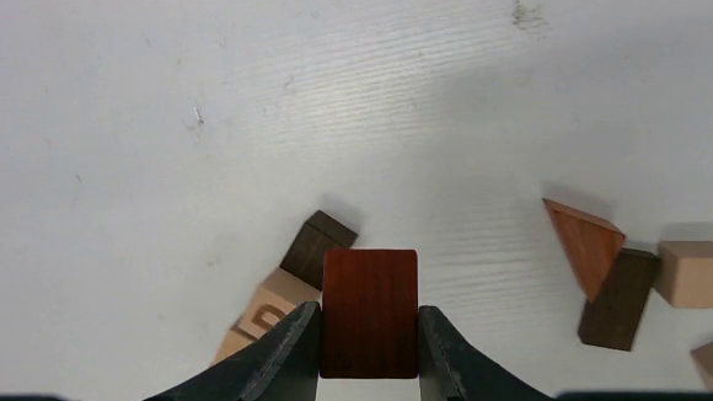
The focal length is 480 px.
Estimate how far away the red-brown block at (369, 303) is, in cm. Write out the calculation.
True span ≈ 3.8 cm
Endpoints: (369, 250), (369, 378)
Span in the image = 378 - 250 = 128 px
Distance = focal length * true span / span in the image = 480 * 3.8 / 128 = 14.2 cm
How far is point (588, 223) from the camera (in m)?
0.248
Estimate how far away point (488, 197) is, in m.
0.279
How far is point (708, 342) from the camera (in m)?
0.290
